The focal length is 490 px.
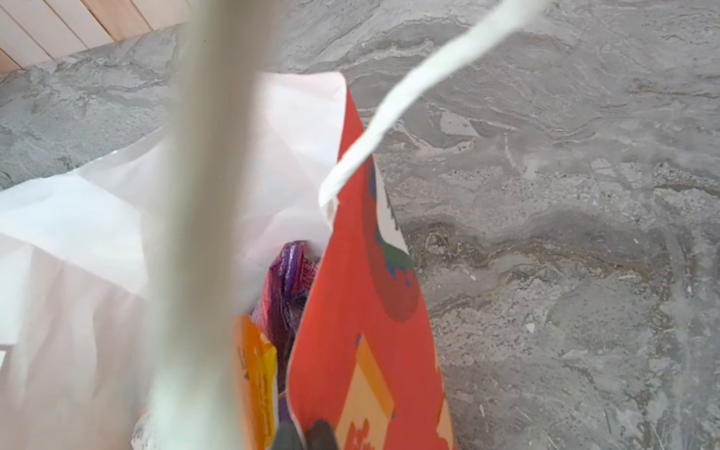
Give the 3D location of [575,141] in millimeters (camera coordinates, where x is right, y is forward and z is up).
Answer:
(158, 382, 61)

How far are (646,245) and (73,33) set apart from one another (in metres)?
0.695

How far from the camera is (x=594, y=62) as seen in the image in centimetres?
40.4

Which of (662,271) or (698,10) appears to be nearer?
(662,271)

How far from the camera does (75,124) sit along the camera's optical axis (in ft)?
1.889

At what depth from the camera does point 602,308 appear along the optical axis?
13.14 inches

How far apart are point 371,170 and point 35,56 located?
745 millimetres

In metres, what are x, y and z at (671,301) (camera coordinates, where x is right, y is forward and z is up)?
(0.184, 0.326, -0.040)

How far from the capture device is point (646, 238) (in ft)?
1.126

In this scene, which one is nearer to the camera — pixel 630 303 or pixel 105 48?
pixel 630 303

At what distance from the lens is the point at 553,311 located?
1.117 ft

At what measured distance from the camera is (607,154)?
1.219 feet

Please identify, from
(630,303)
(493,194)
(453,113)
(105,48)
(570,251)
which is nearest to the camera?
(630,303)

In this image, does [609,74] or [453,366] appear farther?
[609,74]

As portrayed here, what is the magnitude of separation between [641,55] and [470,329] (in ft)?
0.792

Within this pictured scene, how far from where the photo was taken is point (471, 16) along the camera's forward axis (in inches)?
18.10

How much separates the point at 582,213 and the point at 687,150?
80 mm

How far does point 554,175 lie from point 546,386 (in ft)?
0.458

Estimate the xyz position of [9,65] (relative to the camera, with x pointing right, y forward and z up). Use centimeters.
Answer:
(-54.2, 67.2, 23.0)

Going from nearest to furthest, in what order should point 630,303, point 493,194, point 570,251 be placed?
point 630,303, point 570,251, point 493,194

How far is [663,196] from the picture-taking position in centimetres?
35.1

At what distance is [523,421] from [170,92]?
1.537ft

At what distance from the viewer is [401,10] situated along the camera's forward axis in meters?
0.488
